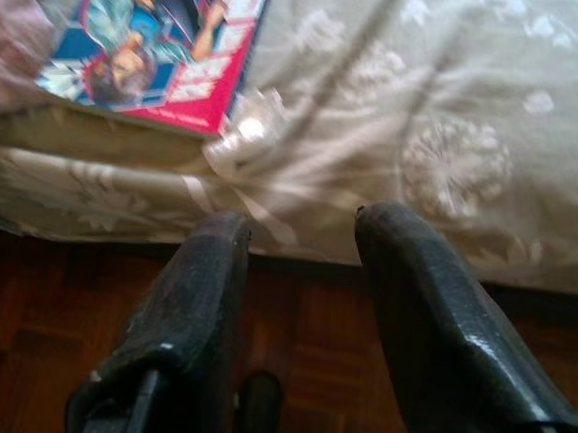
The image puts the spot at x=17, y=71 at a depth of 10.4 inches.
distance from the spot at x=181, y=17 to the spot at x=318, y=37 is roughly 4.3 inches
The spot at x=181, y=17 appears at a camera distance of 11.5 inches.
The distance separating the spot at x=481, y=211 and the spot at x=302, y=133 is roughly 6.0 inches.
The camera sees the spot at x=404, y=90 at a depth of 11.3 inches.
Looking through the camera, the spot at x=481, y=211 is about 11.4 inches away.
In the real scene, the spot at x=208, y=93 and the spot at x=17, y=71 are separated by 5.2 inches, point to point.
